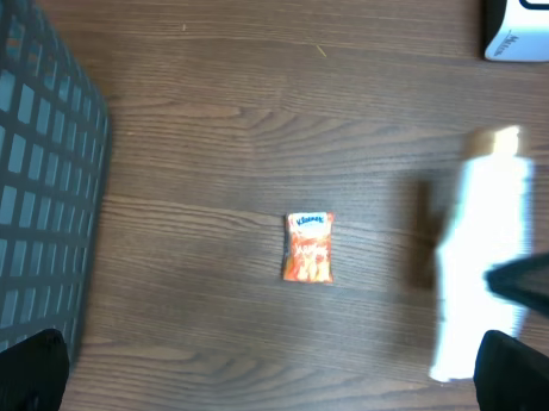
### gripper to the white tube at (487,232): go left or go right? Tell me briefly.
Right, judging by the image.

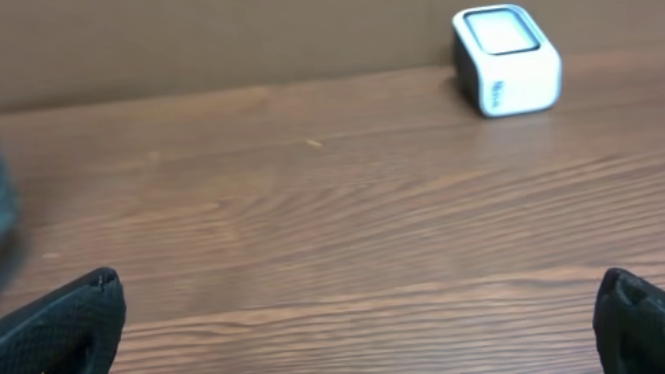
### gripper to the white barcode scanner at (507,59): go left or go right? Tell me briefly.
Right, judging by the image.

